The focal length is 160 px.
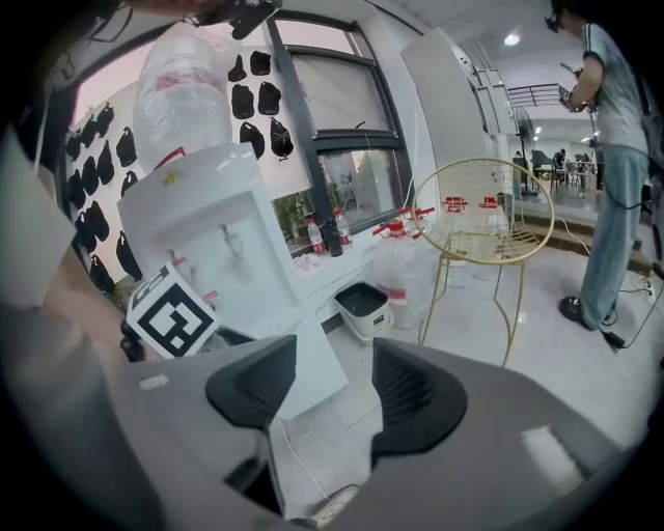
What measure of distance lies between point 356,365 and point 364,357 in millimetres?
58

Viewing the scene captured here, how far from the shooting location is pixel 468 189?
2.934ft

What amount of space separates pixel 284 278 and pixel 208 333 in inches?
9.11

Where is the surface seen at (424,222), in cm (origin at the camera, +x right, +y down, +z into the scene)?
(48.6, -21.6, 75.7)

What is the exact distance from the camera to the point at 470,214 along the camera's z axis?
70.6 cm

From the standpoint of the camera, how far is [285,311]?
1.245 ft

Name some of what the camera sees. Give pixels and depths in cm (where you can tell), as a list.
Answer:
- black-and-white bin (363,305): 77.7 cm
- clear inverted bottle (181,84)

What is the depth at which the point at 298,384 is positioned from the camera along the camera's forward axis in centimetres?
43.1

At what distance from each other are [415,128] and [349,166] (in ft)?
2.315

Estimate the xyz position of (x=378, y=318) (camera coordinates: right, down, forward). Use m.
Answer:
(0.194, 0.248, 0.651)

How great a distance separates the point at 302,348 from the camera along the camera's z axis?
402 millimetres

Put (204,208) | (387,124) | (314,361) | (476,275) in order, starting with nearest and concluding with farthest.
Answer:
(204,208)
(314,361)
(476,275)
(387,124)

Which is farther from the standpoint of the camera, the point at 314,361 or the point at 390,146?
the point at 390,146

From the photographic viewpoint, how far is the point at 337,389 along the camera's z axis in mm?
529

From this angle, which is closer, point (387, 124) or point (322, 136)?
point (322, 136)

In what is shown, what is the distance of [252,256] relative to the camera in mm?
317

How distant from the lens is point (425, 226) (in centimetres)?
72.7

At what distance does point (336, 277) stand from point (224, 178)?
66.0cm
